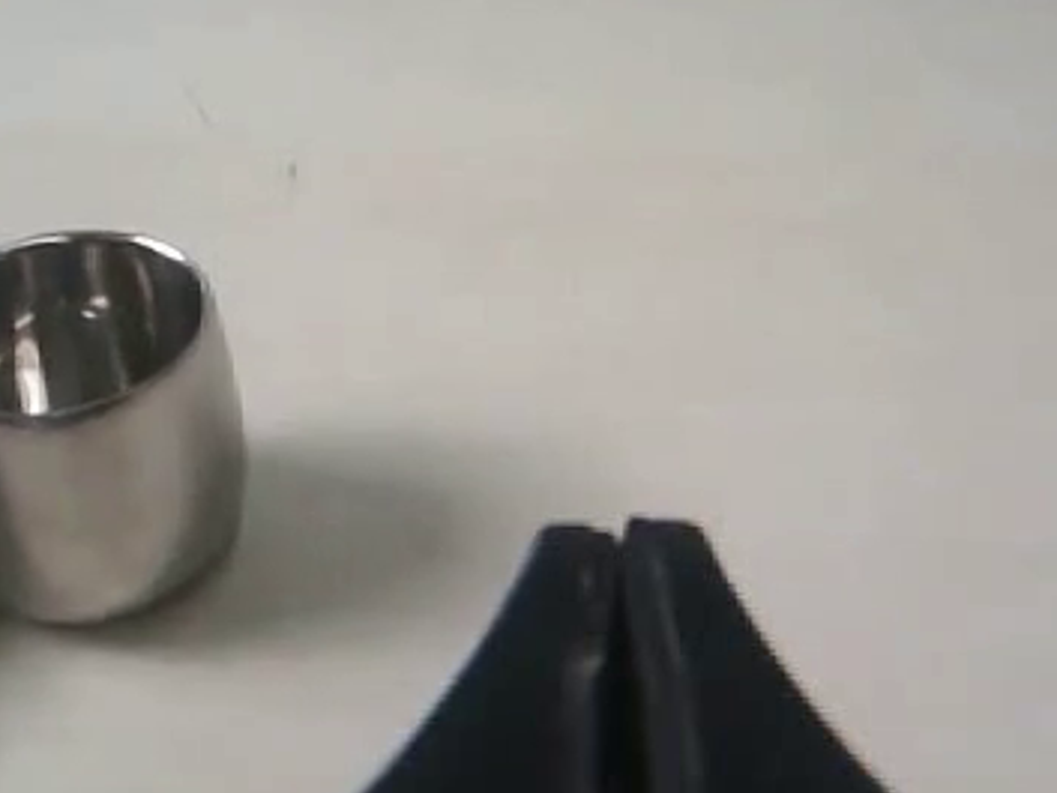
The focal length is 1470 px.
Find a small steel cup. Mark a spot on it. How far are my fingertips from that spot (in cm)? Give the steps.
Where the fingertips would meet: at (620, 623), depth ≈ 12.0 cm
Small steel cup: at (124, 417), depth ≈ 32.3 cm
Forward = object depth − fingertip depth = 32.3 − 12.0 = 20.3 cm
Right of the fingertips ≈ -10.9 cm
Down from the fingertips ≈ 0.8 cm
Distance = √(forward² + right² + down²) = √(20.3² + (-10.9)² + 0.8²) = 23.1 cm
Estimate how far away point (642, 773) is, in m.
0.087
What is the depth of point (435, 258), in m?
0.485
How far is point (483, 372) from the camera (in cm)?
44.3
